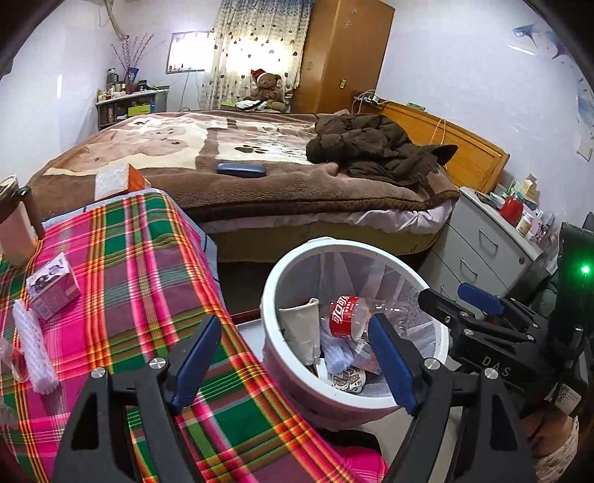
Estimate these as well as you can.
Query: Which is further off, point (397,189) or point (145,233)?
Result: Point (397,189).
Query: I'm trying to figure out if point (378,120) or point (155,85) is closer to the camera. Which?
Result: Point (378,120).
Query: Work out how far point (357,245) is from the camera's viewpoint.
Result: Approx. 13.1 in.
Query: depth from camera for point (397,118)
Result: Approx. 52.1 in.
